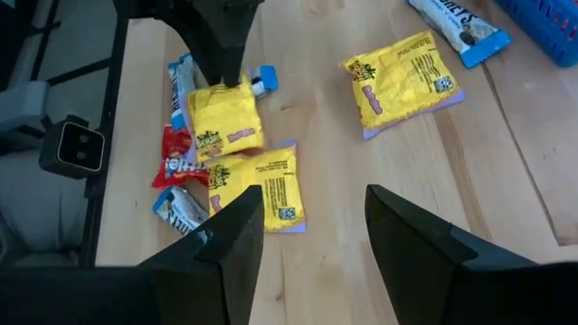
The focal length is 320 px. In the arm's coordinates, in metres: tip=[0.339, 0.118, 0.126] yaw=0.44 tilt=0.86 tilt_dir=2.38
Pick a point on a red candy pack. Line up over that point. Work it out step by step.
Red candy pack: pixel (179, 170)
Going straight down, the gripper lands at: (378, 246)
Gap right in the image: about -0.157 m
Gap up in the image: about 0.065 m
Image right, in the arm's axes = (cos(yaw), sin(yaw)) = (cos(0.44), sin(0.44)) = (0.905, 0.426)
Image up, in the arm's axes = (-sin(yaw), cos(yaw)) = (-0.426, 0.905)
Move = gap right * image right + gap up * image up = -0.157 * (0.905, 0.426) + 0.065 * (-0.426, 0.905) = (-0.170, -0.008) m
Goal = tip + move = (0.339, 0.118) + (-0.170, -0.008) = (0.169, 0.110) m
Distance to move = sqrt((-0.170)^2 + (-0.008)^2) = 0.170 m
Lined up already (within 0.02 m)? 0.170 >= 0.02, so no
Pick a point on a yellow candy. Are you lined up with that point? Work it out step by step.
Yellow candy: pixel (403, 79)
Going straight down, the gripper lands at: (378, 246)
Gap right in the image: about 0.033 m
Gap up in the image: about 0.116 m
Image right, in the arm's axes = (cos(yaw), sin(yaw)) = (cos(0.44), sin(0.44)) = (0.905, 0.426)
Image up, in the arm's axes = (-sin(yaw), cos(yaw)) = (-0.426, 0.905)
Move = gap right * image right + gap up * image up = 0.033 * (0.905, 0.426) + 0.116 * (-0.426, 0.905) = (-0.020, 0.119) m
Goal = tip + move = (0.339, 0.118) + (-0.020, 0.119) = (0.319, 0.237) m
Distance to move = sqrt((-0.020)^2 + 0.119^2) = 0.121 m
Lined up (within 0.02 m)? 0.121 >= 0.02, so no
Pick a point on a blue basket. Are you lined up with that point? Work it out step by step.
Blue basket: pixel (569, 35)
Going straight down, the gripper lands at: (378, 246)
Gap right in the image: about 0.131 m
Gap up in the image: about 0.114 m
Image right, in the arm's axes = (cos(yaw), sin(yaw)) = (cos(0.44), sin(0.44)) = (0.905, 0.426)
Image up, in the arm's axes = (-sin(yaw), cos(yaw)) = (-0.426, 0.905)
Move = gap right * image right + gap up * image up = 0.131 * (0.905, 0.426) + 0.114 * (-0.426, 0.905) = (0.070, 0.159) m
Goal = tip + move = (0.339, 0.118) + (0.070, 0.159) = (0.409, 0.277) m
Distance to move = sqrt(0.070^2 + 0.159^2) = 0.174 m
Lined up (within 0.02 m)? 0.174 >= 0.02, so no
